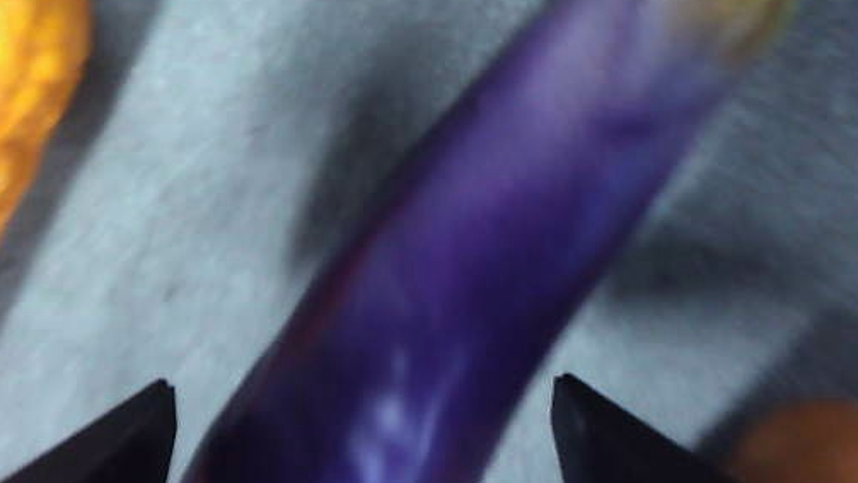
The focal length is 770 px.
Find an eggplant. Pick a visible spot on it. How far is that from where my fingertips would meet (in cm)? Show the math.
Where the fingertips would meet: at (369, 402), depth: about 12.3 cm
Eggplant: at (486, 306), depth: about 11.8 cm
Ahead = object depth - fingertip depth = 11.8 - 12.3 = -0.5 cm
Right of the fingertips: about 1.8 cm
Down from the fingertips: about -1.6 cm
Straight-line distance = sqrt(ahead^2 + right^2 + down^2) = sqrt((-0.5)^2 + 1.8^2 + (-1.6)^2) = 2.5 cm
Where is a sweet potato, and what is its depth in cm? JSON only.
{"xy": [811, 466], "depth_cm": 12.0}
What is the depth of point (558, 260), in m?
0.12
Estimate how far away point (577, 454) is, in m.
0.11
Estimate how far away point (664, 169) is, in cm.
12.6
